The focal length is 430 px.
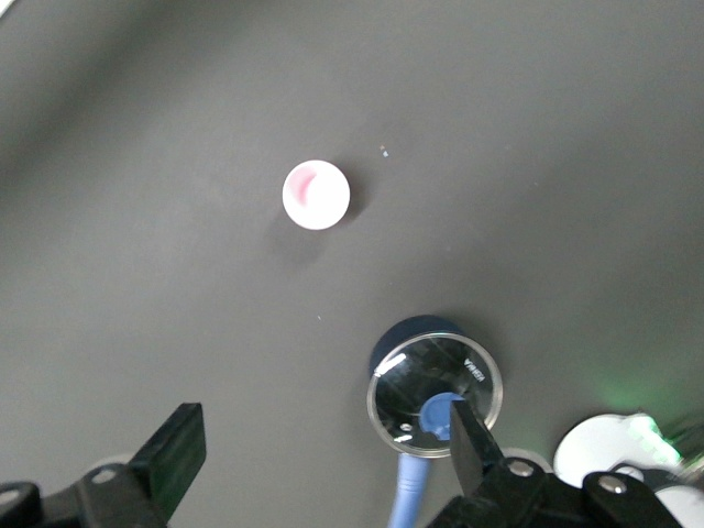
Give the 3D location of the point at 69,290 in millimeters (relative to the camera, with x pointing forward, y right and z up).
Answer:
(568, -384, -30)

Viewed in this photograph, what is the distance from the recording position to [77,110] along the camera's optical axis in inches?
20.70

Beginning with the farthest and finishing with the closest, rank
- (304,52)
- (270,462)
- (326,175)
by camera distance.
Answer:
(270,462), (304,52), (326,175)

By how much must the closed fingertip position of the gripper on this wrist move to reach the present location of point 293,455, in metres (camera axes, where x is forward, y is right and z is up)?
(0.470, -0.083, -0.218)

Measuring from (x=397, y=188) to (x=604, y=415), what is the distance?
1.552ft

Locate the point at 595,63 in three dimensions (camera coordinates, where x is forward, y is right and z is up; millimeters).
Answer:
(552, 314, 269)

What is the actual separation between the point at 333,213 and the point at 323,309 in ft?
0.517

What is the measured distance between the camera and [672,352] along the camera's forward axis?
640 millimetres

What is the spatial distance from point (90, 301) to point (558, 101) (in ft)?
2.233

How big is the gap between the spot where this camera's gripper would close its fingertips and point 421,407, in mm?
405

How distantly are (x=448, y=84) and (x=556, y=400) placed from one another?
48.6 centimetres

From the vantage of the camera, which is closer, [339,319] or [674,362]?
[339,319]

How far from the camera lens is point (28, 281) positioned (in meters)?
0.562

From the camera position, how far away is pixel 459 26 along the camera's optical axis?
534 millimetres

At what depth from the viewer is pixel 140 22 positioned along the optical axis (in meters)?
0.511

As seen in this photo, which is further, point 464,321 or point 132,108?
point 464,321

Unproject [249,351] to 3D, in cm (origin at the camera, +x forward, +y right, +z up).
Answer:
(59.9, -15.0, -11.7)

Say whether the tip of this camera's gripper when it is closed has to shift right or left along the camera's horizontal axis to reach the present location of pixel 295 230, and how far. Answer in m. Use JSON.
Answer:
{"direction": "left", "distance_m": 0.070}

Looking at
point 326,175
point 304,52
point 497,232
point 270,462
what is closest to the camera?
point 326,175

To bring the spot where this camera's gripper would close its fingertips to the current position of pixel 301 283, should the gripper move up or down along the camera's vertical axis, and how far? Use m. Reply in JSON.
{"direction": "up", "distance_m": 0.042}

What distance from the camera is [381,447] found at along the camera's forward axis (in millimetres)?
641

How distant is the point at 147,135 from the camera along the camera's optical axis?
0.537m

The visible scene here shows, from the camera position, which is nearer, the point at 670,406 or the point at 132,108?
the point at 132,108

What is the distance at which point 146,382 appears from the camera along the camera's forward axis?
599mm

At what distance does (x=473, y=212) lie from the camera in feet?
1.906

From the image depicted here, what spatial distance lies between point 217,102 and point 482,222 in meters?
0.381

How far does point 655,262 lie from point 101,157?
0.771 meters
